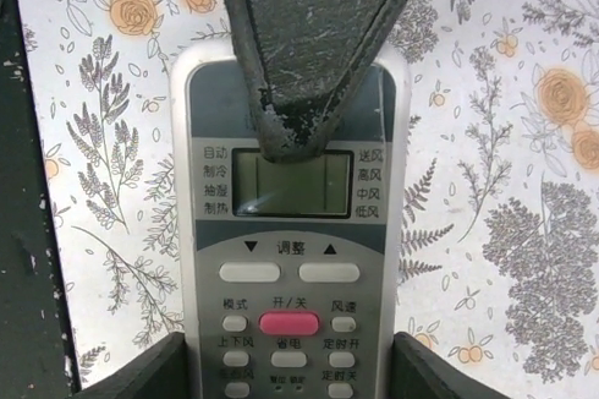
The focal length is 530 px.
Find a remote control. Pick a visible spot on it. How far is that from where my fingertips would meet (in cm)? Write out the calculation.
Where the fingertips would meet: pixel (288, 343), depth: about 14.9 cm
Remote control: pixel (287, 225), depth: about 12.2 cm
Ahead = object depth - fingertip depth = 12.2 - 14.9 = -2.7 cm
Right of the fingertips: about 0.0 cm
Down from the fingertips: about -3.0 cm
Distance = sqrt(ahead^2 + right^2 + down^2) = sqrt((-2.7)^2 + 0.0^2 + (-3.0)^2) = 4.0 cm
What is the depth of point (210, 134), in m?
0.117
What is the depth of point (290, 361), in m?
0.133
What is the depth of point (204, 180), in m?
0.120
